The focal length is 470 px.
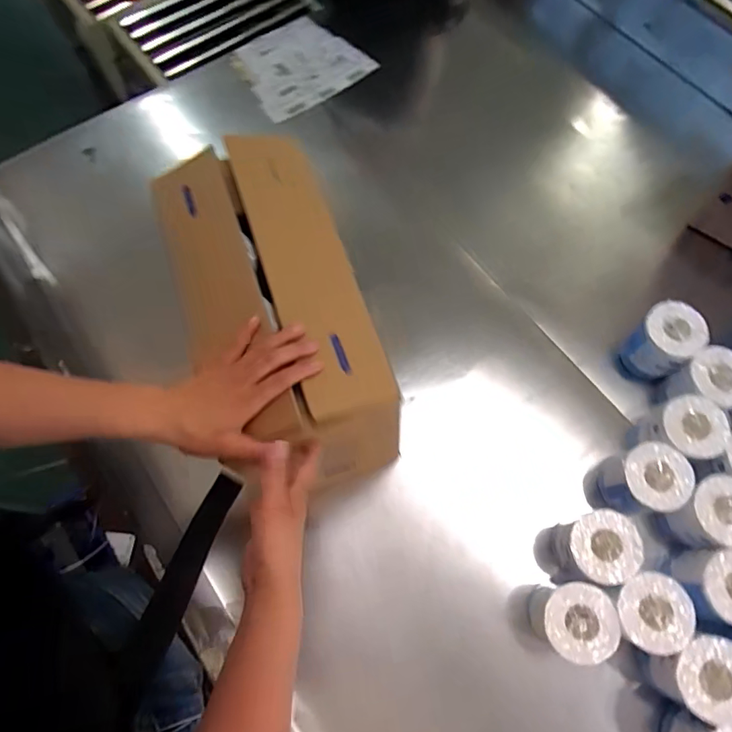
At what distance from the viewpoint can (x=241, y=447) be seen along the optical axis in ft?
1.480

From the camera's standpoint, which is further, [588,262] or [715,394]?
[588,262]

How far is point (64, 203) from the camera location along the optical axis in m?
1.270

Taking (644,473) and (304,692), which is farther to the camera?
(304,692)

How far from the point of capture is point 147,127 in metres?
1.233

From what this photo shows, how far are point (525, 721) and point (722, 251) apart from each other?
3.135 ft

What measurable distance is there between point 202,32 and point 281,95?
78.0cm

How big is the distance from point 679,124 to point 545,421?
0.928 meters

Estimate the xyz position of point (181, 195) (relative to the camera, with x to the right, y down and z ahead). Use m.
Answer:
(-0.235, -0.219, 0.631)

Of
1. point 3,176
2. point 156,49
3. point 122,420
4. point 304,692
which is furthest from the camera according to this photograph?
point 156,49

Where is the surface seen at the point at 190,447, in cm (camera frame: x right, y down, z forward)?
(-16.4, 7.8, 45.4)

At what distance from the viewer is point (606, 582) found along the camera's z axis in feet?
2.031

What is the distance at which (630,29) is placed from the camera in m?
1.109

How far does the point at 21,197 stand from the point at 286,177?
1.005m

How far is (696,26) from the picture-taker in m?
1.051

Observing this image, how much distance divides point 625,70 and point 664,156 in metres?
0.261

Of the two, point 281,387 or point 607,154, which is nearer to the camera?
point 281,387

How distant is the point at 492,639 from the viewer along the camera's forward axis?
70.3 cm

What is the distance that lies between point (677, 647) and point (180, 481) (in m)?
0.827

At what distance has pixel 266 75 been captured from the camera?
1.204m

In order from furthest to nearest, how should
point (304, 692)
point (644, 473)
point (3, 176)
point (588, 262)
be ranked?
1. point (3, 176)
2. point (588, 262)
3. point (304, 692)
4. point (644, 473)

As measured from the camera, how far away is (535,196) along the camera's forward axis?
1195 mm

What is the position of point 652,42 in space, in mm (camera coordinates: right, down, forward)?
(693, -777, 1116)
